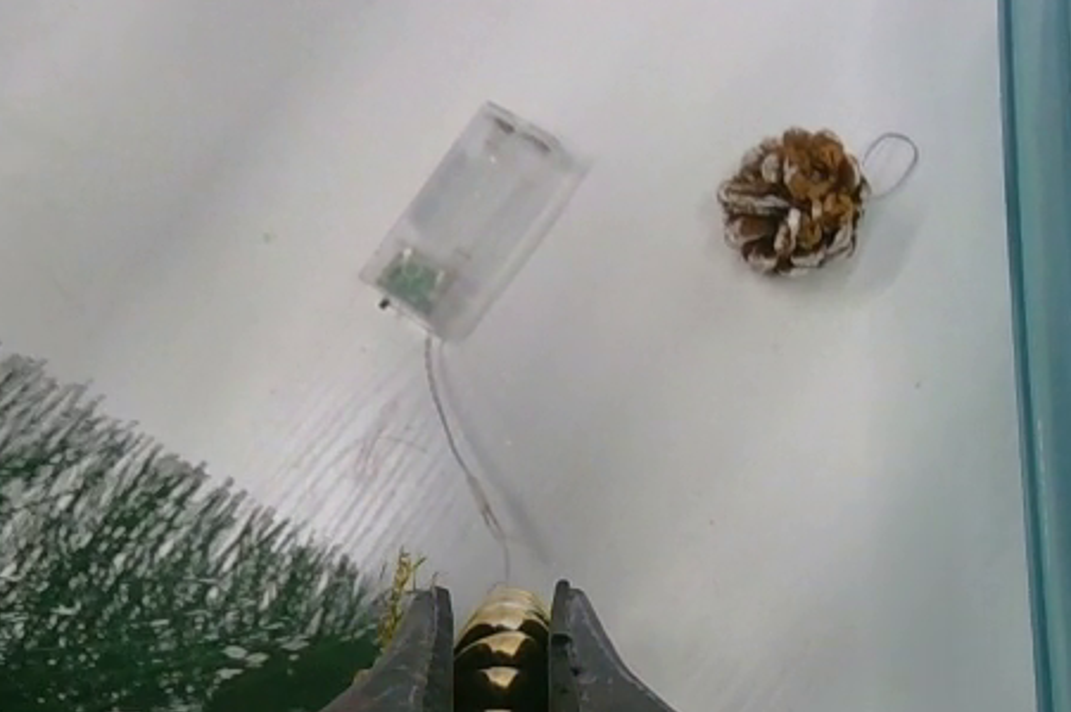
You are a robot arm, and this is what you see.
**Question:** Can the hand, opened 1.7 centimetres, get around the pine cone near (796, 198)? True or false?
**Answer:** false

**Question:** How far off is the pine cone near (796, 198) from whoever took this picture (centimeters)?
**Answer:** 27.1 centimetres

